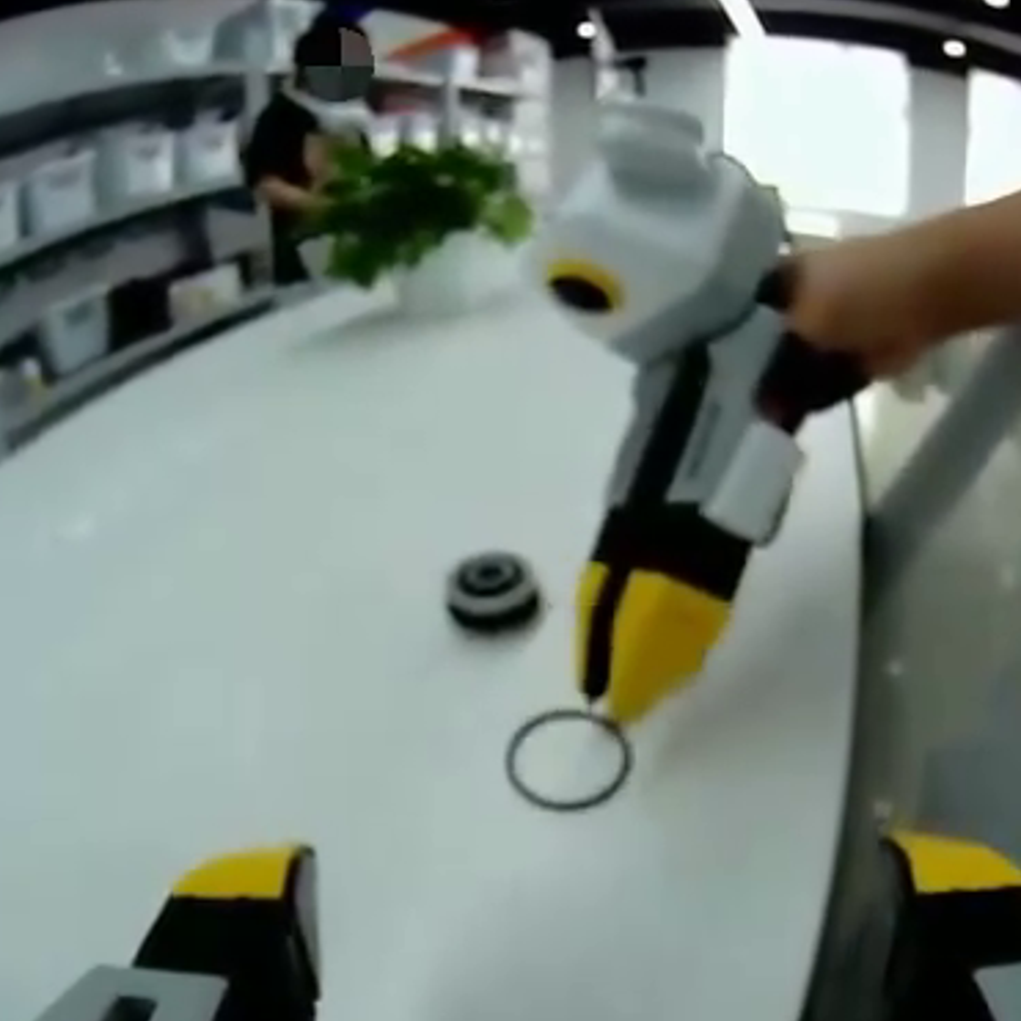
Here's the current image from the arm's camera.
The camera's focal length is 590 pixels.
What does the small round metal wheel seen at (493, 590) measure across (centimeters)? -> 4.1 centimeters.
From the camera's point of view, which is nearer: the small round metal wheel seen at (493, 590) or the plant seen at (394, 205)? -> The small round metal wheel.
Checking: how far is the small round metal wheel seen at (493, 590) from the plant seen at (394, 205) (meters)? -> 0.694 meters.
